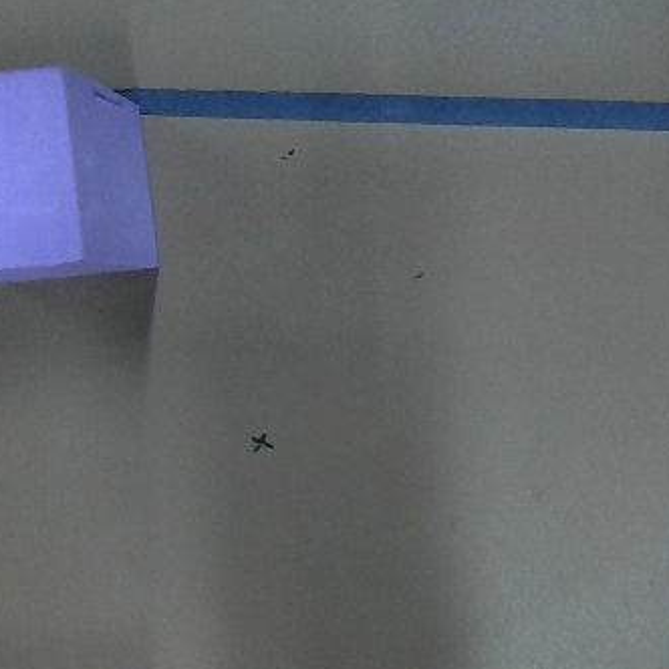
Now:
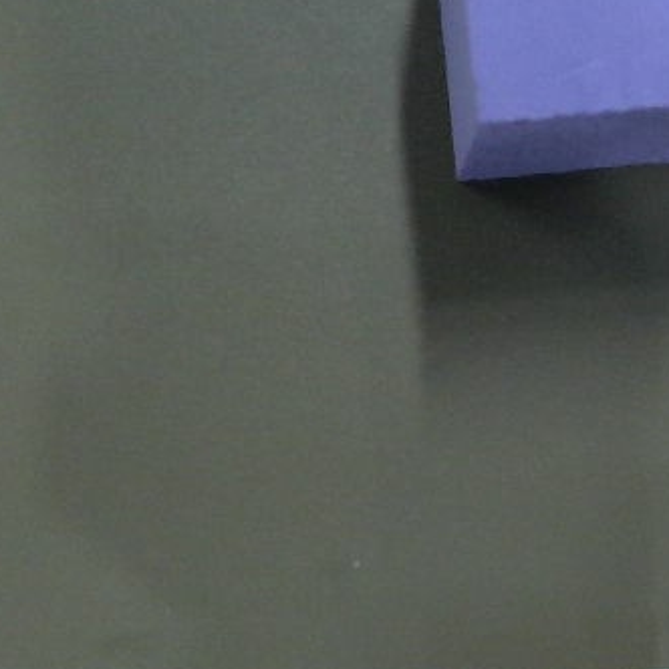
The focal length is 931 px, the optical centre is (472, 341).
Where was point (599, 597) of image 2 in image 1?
[89, 528]
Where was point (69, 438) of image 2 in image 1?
out of view
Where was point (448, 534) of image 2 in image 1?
[2, 488]
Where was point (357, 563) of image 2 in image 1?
out of view
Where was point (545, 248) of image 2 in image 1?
[54, 322]
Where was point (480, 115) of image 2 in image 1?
out of view
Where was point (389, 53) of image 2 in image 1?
out of view
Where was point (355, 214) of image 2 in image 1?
out of view
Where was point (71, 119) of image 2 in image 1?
out of view
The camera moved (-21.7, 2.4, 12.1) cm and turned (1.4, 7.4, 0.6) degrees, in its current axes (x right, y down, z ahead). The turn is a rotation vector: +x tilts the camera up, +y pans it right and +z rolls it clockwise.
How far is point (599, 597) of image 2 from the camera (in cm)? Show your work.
In image 1: (89, 528)
Lens distortion: small
Corrected for the turn = (89, 528) rotated by (-1.4, -7.4, -0.6) degrees = (-61, 570)
Shift in x = -61 - 599 = -660 px
Pixels from centre = -61 - 472 = -533 px
Depth = (focal length * move right - pixels from centre * move ahead) / shift = (931 * (-21.7) - (-533) * 12.1) / (-660) = (-20202.7 - (-6449.3)) / (-660) = -13753.4 / (-660) = 20.8 cm
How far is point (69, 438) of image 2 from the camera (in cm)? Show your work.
In image 1: out of view, so can't triangulate
Depth ~ 20.0 cm
